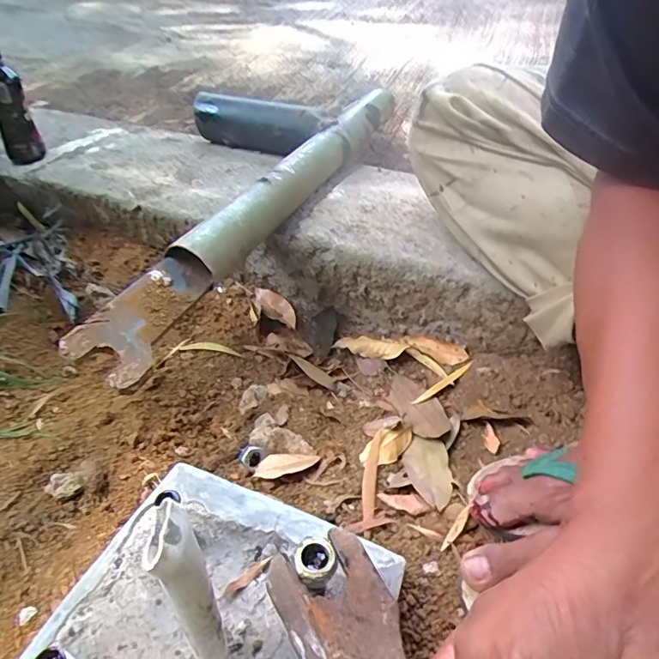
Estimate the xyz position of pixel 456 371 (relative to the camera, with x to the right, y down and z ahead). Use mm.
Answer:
(145, 47, 558)

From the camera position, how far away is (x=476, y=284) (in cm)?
51.8

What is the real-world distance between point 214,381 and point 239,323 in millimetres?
85

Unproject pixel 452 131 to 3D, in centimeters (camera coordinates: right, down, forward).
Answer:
(12.5, -20.0, 49.7)

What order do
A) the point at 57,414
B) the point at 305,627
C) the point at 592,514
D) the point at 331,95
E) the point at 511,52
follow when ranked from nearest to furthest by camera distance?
the point at 592,514, the point at 305,627, the point at 57,414, the point at 331,95, the point at 511,52

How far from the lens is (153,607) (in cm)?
31.6

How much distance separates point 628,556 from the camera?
20.3 centimetres

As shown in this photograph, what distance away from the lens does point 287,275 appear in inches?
23.95

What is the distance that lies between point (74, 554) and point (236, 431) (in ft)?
0.574

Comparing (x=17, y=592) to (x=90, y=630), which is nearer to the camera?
(x=90, y=630)

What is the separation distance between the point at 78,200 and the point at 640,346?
0.682 m

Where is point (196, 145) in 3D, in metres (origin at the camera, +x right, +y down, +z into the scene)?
(-0.218, -0.301, 0.803)

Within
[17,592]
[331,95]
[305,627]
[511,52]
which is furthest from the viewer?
[511,52]

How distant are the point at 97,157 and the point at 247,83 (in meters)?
0.605

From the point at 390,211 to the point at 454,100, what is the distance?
0.171m

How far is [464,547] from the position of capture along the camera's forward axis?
1.338 feet

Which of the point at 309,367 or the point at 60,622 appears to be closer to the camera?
the point at 60,622

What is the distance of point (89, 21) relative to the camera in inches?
59.74

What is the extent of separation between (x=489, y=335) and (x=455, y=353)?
4.4 cm

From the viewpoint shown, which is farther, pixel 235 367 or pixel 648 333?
pixel 235 367

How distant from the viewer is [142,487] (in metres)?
0.434

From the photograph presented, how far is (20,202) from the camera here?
69.0 centimetres

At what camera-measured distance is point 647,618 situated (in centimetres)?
19.0
